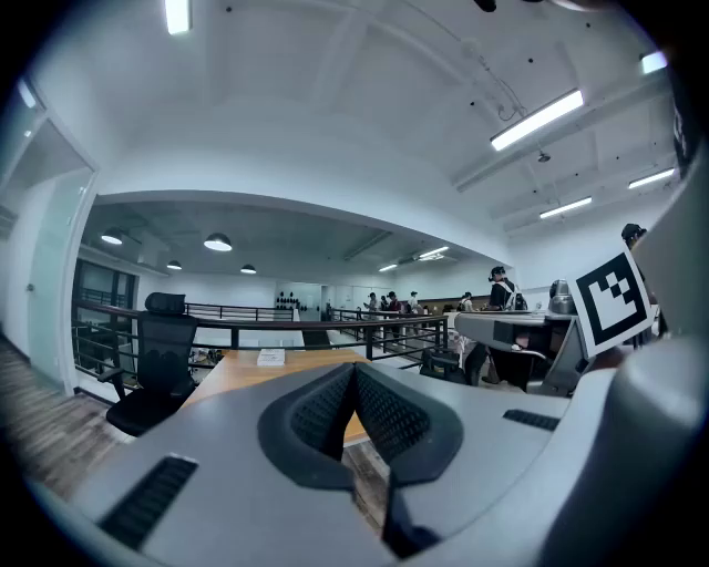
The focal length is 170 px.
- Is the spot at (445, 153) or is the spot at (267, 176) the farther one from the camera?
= spot at (445, 153)
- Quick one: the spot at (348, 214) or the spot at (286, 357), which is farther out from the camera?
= spot at (348, 214)
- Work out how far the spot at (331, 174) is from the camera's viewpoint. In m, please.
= 2.02
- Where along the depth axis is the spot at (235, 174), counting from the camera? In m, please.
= 1.49
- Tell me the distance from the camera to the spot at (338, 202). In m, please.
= 1.98
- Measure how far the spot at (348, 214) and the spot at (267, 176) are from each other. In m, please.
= 1.10
